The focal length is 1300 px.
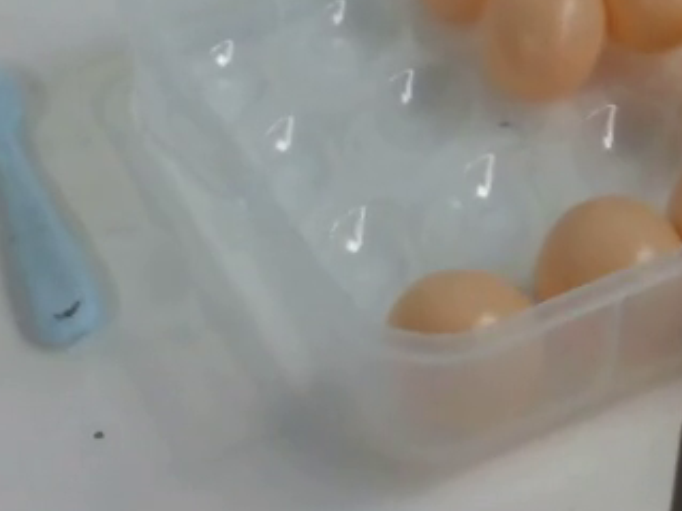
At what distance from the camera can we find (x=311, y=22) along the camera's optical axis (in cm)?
51.6

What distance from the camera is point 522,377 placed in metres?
0.34

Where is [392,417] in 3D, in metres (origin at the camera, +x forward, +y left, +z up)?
(0.351, -0.014, -0.044)

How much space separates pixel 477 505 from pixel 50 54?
0.27 meters

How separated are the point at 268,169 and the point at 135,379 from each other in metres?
0.10

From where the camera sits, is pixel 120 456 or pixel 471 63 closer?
pixel 120 456

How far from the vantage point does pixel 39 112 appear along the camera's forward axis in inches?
19.61

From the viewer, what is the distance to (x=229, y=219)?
447 mm

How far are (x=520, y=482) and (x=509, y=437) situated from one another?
0.01m

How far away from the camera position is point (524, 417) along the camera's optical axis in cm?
36.0

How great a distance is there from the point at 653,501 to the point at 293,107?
20.0cm

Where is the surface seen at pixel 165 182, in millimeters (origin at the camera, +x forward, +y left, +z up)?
(463, 63, 26)

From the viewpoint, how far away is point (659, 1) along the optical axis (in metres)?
0.46

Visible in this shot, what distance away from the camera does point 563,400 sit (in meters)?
0.36

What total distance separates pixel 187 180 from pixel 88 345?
0.08 m

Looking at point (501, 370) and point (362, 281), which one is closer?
point (501, 370)

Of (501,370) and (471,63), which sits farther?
(471,63)

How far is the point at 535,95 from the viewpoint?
0.46 metres

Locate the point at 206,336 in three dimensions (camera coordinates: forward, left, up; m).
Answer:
(0.411, 0.043, -0.026)

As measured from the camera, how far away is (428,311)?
35.0 centimetres

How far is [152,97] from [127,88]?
0.096 ft
